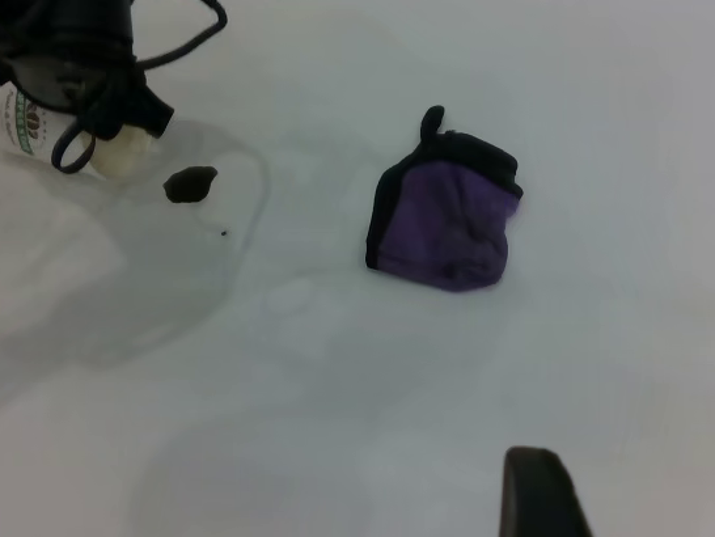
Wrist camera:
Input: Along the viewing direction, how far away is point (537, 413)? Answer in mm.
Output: 498 mm.
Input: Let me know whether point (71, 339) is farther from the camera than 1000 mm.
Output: Nope.
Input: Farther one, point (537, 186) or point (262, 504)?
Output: Point (537, 186).
